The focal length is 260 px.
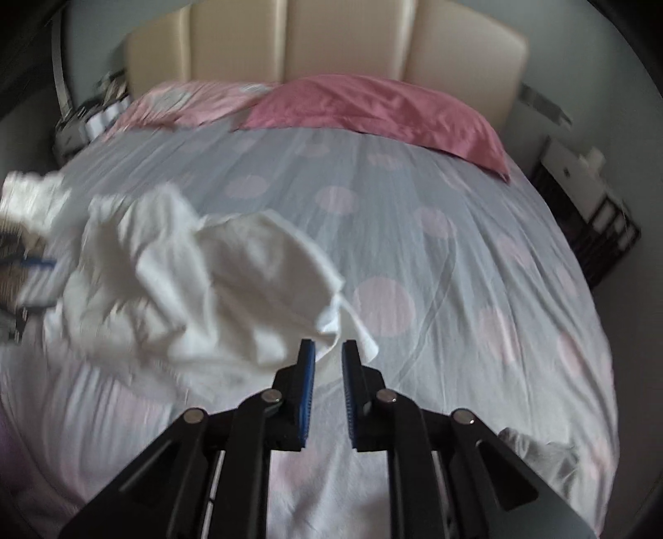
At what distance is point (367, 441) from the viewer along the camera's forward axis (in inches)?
2.56

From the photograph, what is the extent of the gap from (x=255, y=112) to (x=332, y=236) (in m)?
0.512

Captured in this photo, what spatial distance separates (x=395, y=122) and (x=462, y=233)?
1.212ft

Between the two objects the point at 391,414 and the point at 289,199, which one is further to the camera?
the point at 289,199

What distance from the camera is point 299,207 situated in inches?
14.18

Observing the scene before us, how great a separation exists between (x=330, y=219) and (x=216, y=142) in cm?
39.9

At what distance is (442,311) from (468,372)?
79mm

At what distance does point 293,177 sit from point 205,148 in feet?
0.878

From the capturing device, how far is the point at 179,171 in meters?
0.420

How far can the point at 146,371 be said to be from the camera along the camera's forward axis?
0.631 ft

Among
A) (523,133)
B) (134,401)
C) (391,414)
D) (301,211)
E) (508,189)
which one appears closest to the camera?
(391,414)

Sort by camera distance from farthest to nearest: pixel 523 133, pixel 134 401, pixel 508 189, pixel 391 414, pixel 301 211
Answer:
pixel 523 133, pixel 508 189, pixel 301 211, pixel 134 401, pixel 391 414

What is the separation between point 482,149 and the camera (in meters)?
0.504

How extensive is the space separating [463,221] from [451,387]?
28.8 centimetres

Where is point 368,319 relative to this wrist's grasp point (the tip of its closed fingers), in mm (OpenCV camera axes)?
(38, 4, 140)

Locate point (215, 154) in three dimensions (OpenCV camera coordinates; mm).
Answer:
(-247, -270, 462)

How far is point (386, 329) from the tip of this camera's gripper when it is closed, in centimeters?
14.7

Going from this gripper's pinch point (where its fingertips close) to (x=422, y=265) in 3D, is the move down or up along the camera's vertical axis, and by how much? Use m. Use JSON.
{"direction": "up", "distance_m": 0.056}

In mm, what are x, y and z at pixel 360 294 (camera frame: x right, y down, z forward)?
(32, 15, 286)

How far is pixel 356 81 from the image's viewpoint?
0.550 meters

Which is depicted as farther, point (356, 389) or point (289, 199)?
point (289, 199)

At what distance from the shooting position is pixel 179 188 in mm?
381

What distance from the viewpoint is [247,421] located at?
0.208 feet

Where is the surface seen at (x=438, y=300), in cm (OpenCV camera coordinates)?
(12.8, 2.4, 29.0)

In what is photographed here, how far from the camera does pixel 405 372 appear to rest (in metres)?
0.235

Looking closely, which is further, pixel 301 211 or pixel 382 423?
pixel 301 211

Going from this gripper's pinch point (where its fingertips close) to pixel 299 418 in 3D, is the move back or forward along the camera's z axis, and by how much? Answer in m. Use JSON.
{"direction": "back", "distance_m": 0.059}
